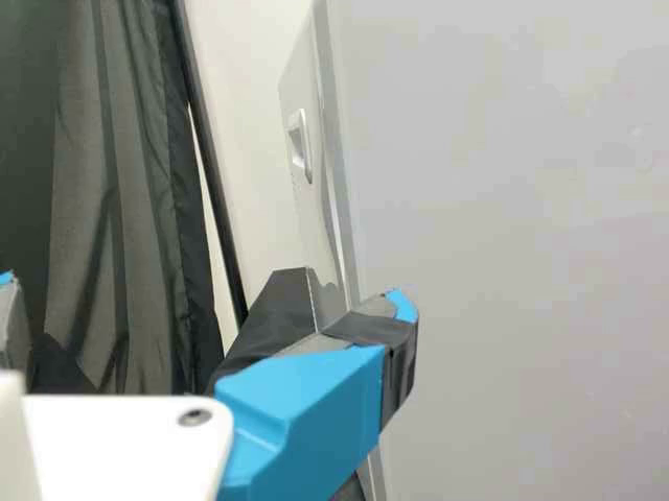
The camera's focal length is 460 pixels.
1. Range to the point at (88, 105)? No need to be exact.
Maybe 30 inches.
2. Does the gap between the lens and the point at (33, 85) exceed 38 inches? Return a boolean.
False
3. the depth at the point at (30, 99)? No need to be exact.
Somewhere near 30 inches.
